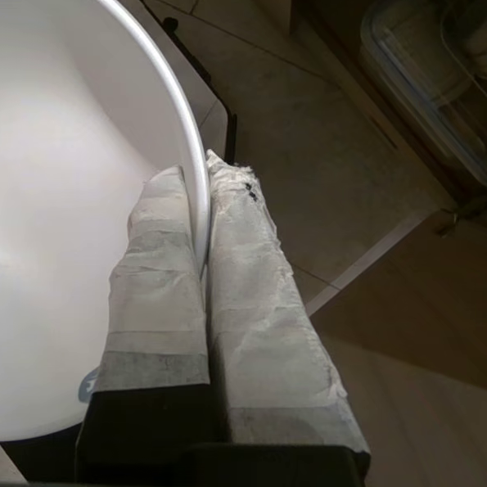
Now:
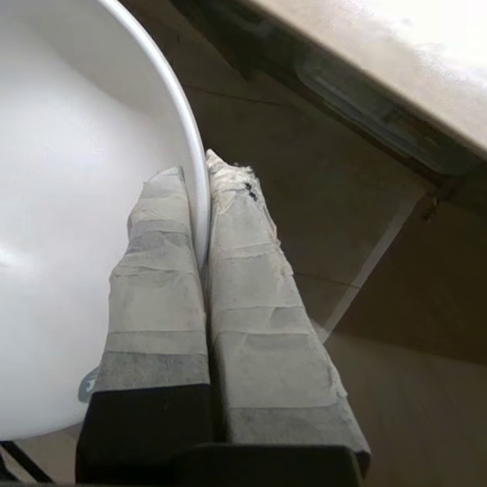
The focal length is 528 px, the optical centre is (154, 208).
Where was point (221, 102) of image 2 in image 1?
[252, 54]
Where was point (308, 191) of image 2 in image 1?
[317, 175]
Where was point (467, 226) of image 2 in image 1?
out of view
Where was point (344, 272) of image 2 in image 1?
[330, 269]
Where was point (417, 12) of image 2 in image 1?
out of view
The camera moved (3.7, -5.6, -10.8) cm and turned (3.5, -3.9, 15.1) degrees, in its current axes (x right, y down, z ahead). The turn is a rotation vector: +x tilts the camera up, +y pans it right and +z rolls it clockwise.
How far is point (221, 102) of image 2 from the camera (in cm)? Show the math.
Same point in image 1: (252, 54)
Lens distortion: small
Without the rotation = (252, 54) rotated by (-3.5, 3.9, -15.1) degrees = (248, 62)
Disparity in y = 62 − 102 = -40 px
Pixels from centre = 62 − 208 = -146 px
Depth = (focal length × move down − pixels from centre × move ahead) / disparity = (528 × (-5.6) − (-146) × (-10.8)) / (-40) = (-2956.8 − 1576.8) / (-40) = -4533.6 / (-40) = 113.3 cm
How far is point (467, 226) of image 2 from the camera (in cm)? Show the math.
Same point in image 1: out of view, so can't triangulate
Depth ≈ 72.3 cm
